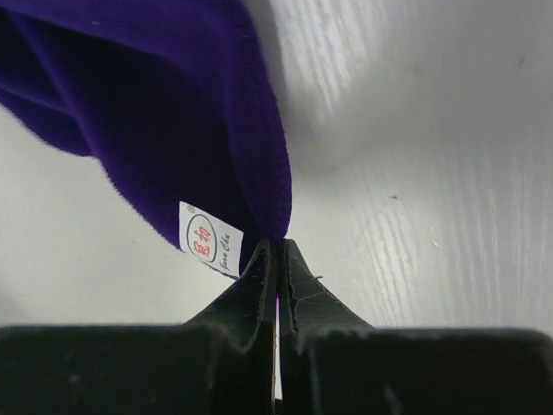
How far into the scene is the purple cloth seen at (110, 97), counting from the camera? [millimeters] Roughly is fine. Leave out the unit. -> 162
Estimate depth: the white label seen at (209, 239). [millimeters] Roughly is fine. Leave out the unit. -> 168
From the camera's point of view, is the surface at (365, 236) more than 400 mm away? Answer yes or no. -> No
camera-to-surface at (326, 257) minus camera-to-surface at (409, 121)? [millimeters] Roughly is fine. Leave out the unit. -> 62
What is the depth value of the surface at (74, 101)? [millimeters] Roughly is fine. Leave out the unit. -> 164
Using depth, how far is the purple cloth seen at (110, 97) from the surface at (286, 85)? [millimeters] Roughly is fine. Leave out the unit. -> 69
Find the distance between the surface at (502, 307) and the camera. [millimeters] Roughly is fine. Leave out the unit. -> 177
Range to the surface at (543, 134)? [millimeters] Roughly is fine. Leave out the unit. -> 122
